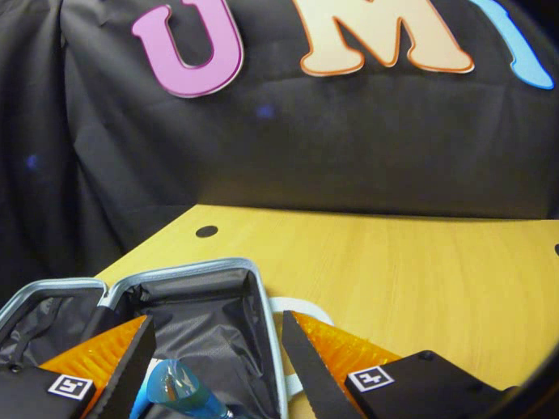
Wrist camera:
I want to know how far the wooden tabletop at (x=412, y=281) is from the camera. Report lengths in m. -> 0.391 m
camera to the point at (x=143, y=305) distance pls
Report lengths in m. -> 0.355 m
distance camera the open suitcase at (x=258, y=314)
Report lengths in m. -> 0.307 m
